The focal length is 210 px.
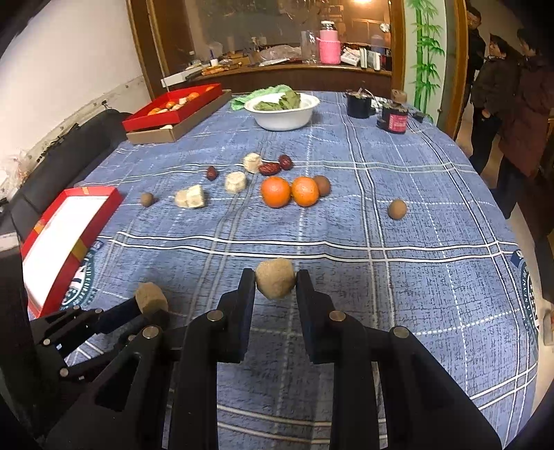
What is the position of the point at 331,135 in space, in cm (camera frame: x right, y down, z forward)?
(10.7, -16.7, 35.9)

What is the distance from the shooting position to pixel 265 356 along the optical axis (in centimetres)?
13.9

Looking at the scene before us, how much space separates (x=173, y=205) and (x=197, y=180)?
5.7 centimetres

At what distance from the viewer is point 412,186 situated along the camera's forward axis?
246mm

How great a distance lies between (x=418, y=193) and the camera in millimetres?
234

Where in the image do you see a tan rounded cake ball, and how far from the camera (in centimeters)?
(275, 278), 11.4 centimeters

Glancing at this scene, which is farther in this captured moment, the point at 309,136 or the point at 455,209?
the point at 309,136

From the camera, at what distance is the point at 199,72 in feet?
2.831

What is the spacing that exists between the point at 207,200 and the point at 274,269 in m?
0.188

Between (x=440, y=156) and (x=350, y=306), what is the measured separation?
306mm

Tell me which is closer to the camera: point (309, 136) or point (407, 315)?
point (407, 315)

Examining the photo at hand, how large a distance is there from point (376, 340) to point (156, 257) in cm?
22.9

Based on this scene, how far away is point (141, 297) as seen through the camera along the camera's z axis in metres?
0.147

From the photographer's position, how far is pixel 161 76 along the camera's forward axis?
1092mm

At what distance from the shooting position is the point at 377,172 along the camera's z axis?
272mm

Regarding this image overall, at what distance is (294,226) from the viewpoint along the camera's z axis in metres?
0.222

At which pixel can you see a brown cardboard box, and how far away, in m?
(180,128), 0.445 m

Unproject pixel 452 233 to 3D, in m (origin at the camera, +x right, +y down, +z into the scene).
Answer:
(0.205, 0.009, 0.180)

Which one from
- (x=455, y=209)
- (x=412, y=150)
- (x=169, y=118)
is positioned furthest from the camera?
(x=169, y=118)
